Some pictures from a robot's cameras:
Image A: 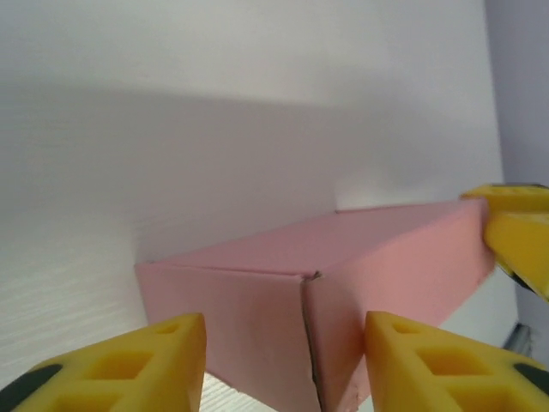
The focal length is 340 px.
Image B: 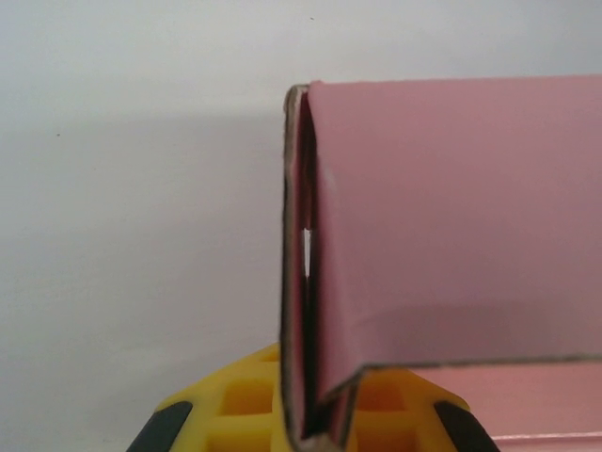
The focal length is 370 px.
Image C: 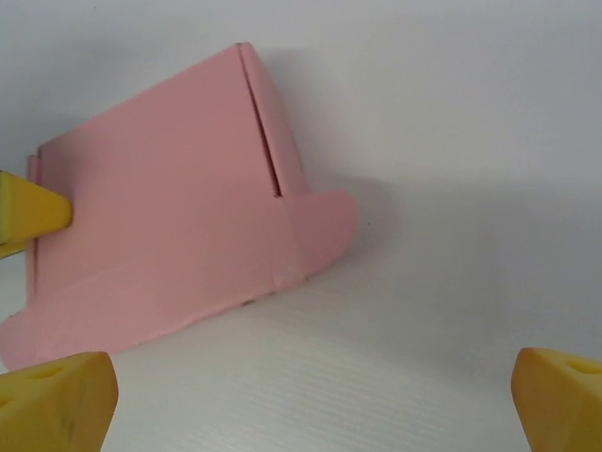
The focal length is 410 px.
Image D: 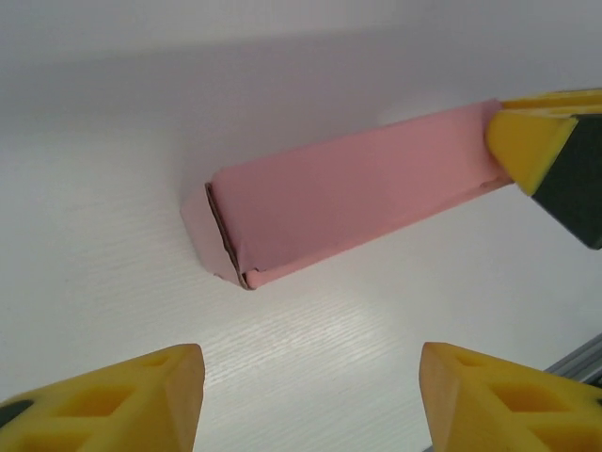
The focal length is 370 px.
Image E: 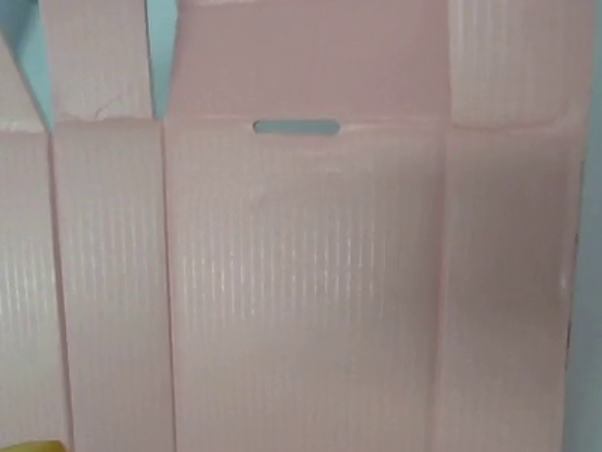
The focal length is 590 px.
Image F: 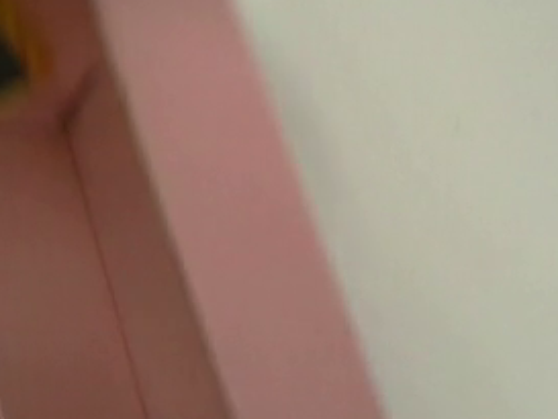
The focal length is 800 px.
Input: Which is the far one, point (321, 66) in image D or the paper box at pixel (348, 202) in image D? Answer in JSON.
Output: {"answer": "point (321, 66) in image D"}
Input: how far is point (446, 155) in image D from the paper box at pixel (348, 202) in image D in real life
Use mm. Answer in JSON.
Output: {"answer_mm": 54}
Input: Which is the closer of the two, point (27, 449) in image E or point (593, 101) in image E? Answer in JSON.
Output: {"answer": "point (27, 449) in image E"}
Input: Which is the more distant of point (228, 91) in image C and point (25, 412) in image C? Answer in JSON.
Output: {"answer": "point (228, 91) in image C"}
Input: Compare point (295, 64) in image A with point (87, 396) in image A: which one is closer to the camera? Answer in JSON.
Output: {"answer": "point (87, 396) in image A"}
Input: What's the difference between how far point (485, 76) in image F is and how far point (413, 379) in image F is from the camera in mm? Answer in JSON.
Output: {"answer_mm": 92}
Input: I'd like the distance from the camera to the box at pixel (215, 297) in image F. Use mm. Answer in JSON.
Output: {"answer_mm": 146}
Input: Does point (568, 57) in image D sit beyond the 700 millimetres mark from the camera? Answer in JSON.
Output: {"answer": false}
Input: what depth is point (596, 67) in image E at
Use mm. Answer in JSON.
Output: {"answer_mm": 254}
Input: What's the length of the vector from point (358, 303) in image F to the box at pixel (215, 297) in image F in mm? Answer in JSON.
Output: {"answer_mm": 171}
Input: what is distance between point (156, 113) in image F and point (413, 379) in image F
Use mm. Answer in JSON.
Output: {"answer_mm": 196}
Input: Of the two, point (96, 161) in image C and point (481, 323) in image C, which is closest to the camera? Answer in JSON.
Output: {"answer": "point (481, 323) in image C"}
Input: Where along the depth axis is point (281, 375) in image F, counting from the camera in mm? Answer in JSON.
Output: {"answer_mm": 148}
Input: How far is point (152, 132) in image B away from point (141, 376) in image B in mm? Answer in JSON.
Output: {"answer_mm": 135}
